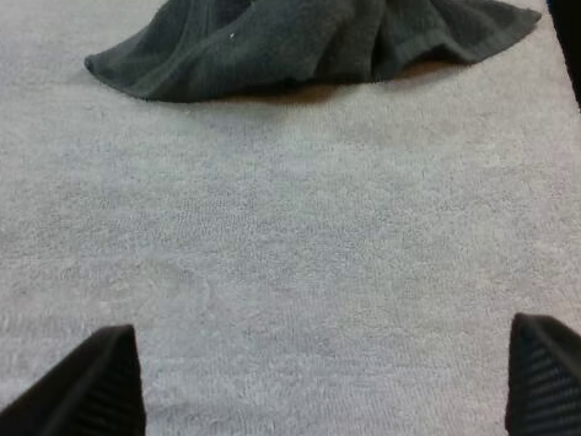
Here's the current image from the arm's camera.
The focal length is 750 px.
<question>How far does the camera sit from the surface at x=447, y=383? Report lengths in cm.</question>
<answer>Roughly 36.0cm.</answer>
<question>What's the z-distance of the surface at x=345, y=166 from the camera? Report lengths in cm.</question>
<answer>Roughly 46.3cm.</answer>
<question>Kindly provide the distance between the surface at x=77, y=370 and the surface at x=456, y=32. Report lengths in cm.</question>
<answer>Roughly 47.7cm.</answer>
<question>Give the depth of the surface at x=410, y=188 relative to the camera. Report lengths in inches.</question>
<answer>Roughly 17.7in.</answer>
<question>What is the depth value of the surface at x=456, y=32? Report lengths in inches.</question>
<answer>Roughly 20.8in.</answer>
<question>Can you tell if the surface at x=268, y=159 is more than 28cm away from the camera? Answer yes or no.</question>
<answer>Yes.</answer>
